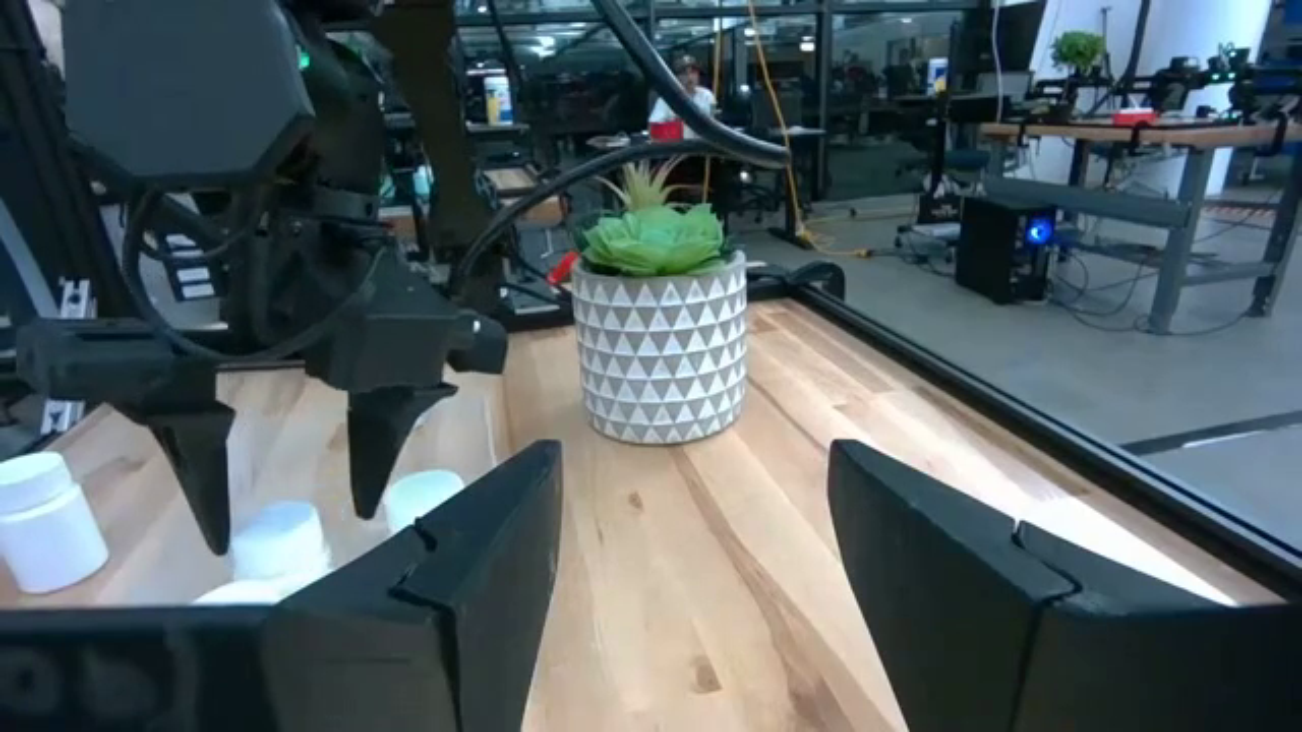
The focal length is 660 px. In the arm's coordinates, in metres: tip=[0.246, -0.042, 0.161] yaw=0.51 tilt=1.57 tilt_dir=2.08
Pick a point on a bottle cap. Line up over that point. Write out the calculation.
Bottle cap: pixel (277, 545)
Where the gripper would land: below the picture
Error right in the picture ≈ -0.172 m
Error up in the picture ≈ 0.132 m
Picture right, in the arm's axes = (cos(yaw), sin(yaw)) = (cos(0.51), sin(0.51)) = (0.873, 0.488)
Picture up, in the arm's axes = (-sin(yaw), cos(yaw)) = (-0.488, 0.873)
Move = error right * picture right + error up * picture up = -0.172 * (0.873, 0.488) + 0.132 * (-0.488, 0.873) = (-0.215, 0.031) m
Target = tip + move = (0.246, -0.042) + (-0.215, 0.031) = (0.031, -0.011) m
Length of the move = sqrt((-0.215)^2 + 0.031^2) = 0.217 m
Lined up before the move (within 0.02 m)? 0.217 >= 0.02, so no
